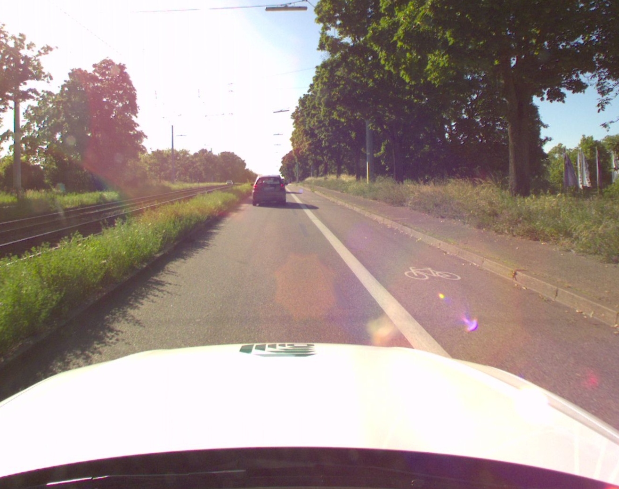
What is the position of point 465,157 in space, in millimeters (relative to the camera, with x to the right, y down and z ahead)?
(9852, -5643, 29861)

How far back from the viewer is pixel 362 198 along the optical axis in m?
24.6

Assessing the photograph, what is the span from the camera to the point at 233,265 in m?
7.62

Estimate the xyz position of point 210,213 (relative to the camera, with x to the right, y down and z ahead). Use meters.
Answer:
(-3.35, -1.03, 14.97)

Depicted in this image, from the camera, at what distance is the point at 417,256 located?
891cm

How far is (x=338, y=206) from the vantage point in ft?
72.3

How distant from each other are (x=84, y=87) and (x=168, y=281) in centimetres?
4699

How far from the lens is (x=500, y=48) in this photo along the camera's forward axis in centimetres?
963

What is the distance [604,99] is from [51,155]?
52409mm

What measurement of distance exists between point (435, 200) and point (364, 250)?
695 centimetres

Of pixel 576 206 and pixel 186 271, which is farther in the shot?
pixel 576 206

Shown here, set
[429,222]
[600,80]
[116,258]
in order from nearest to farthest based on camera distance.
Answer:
[116,258] < [429,222] < [600,80]

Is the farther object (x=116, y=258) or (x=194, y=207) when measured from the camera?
(x=194, y=207)

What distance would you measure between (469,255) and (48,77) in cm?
2766

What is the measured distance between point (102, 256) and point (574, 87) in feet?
49.7

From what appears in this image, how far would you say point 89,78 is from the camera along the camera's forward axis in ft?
130

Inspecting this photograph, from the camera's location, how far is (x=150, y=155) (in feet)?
222

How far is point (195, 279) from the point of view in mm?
6832

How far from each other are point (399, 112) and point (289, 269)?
659 inches

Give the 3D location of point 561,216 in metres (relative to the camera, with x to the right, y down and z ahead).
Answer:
(4.76, -0.58, 9.23)

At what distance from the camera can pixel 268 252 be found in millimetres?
8965

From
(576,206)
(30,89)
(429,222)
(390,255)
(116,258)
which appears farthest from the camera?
(30,89)

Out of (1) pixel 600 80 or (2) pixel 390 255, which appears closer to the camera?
(2) pixel 390 255
